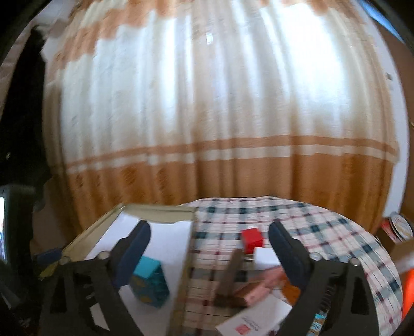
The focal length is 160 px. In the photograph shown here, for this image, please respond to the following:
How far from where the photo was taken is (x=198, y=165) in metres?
0.55

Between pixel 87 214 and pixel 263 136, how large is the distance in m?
0.99

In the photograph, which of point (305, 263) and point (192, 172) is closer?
point (305, 263)

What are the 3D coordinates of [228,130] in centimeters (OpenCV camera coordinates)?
(6.3, -15.0, 48.2)

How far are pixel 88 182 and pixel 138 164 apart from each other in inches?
14.55

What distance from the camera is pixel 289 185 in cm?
45.4

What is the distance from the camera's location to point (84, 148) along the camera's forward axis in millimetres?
660

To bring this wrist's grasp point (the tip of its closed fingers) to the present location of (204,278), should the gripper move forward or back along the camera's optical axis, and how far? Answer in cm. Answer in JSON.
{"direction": "forward", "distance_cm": 7.4}

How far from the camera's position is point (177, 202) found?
2.087ft

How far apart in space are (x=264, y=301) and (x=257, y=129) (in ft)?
1.48

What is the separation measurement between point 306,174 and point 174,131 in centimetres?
50.1

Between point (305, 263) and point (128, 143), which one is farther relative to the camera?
point (128, 143)

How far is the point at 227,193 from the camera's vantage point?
53.2 centimetres

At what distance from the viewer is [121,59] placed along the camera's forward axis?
484mm

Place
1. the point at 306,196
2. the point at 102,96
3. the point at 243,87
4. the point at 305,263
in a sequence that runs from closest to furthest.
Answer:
the point at 305,263
the point at 243,87
the point at 306,196
the point at 102,96

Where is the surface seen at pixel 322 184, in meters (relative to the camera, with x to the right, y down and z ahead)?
(0.452, 0.027, 0.517)

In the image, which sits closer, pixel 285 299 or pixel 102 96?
pixel 285 299

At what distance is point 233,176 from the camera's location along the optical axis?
1.683 ft

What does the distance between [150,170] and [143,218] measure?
23.6 centimetres

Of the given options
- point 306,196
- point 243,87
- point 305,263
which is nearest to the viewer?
point 305,263

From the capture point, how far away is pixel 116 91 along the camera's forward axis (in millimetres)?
519

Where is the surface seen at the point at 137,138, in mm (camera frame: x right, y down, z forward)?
(-309, -171, 626)

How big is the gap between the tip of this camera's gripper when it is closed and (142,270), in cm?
8.9

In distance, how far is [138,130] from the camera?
621 mm

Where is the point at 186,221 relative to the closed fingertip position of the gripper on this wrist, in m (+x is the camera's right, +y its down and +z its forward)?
(-0.050, 0.059, 0.214)

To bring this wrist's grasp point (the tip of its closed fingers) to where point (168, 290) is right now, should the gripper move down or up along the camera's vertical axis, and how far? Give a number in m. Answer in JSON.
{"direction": "down", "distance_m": 0.105}

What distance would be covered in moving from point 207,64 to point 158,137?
31.3 centimetres
